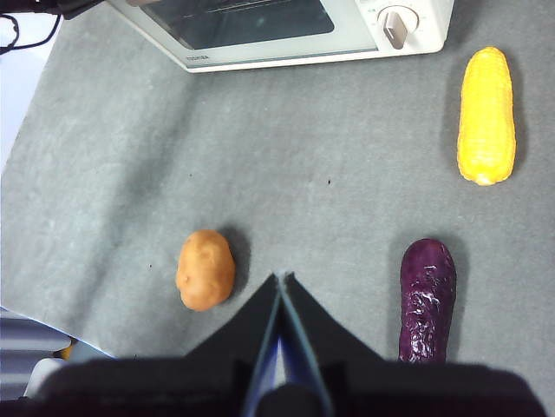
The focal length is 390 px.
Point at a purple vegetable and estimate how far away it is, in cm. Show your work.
Location: (428, 277)
Opposite edges: (402, 300), (454, 301)
Apparent span = √((454 − 402)² + (301 − 300)²) = 52 px
Physical span ≈ 4.1 cm
Depth = focal length × physical span / apparent span = 390 × 4.1 / 52 = 30.7 cm
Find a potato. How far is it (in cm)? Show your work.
Location: (205, 277)
Opposite edges: (205, 230), (205, 309)
Apparent span = 309 − 230 = 79 px
Physical span ≈ 8.8 cm
Depth = focal length × physical span / apparent span = 390 × 8.8 / 79 = 43.4 cm
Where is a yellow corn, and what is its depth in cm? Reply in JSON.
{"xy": [486, 147], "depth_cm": 32.7}
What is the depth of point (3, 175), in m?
0.835
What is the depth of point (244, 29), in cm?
44.3
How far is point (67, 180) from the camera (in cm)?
70.5
